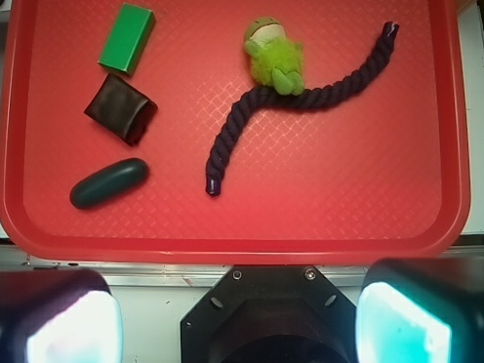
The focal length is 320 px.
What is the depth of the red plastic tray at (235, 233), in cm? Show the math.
Actual size ≈ 41.7 cm
Edges: (3, 100), (463, 100)
Size in pixels = 463 - 3 = 460 px
Depth = focal length × actual size / size in pixels = 320 × 41.7 / 460 = 29.0 cm
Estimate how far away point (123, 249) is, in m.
0.273
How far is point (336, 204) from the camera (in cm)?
28.5
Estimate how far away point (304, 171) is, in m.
0.287
